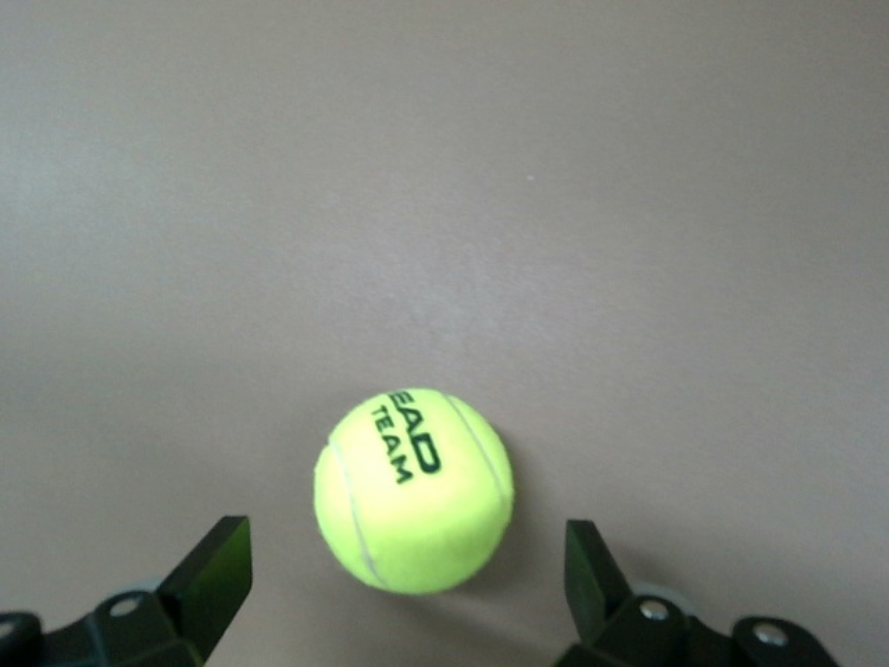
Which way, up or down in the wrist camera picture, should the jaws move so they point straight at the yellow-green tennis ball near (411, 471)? up
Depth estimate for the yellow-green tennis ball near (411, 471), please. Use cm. roughly 16.9cm
